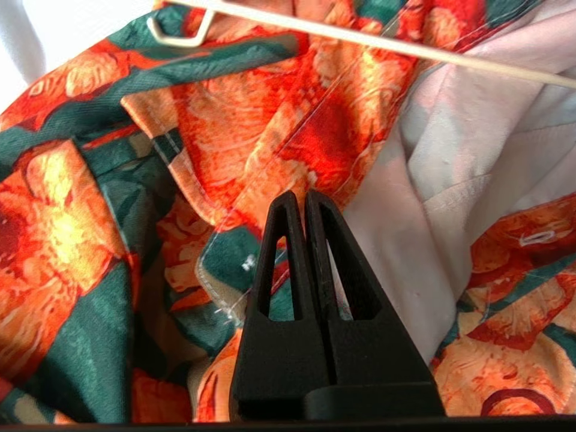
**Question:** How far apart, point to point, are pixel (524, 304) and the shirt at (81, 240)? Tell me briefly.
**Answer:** Approximately 0.205 m.

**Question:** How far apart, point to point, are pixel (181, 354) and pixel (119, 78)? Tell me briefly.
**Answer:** Approximately 0.112 m.

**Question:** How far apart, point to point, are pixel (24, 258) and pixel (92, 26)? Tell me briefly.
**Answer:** Approximately 0.094 m.

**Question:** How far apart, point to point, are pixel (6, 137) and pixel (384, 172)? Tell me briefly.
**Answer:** Approximately 0.147 m.

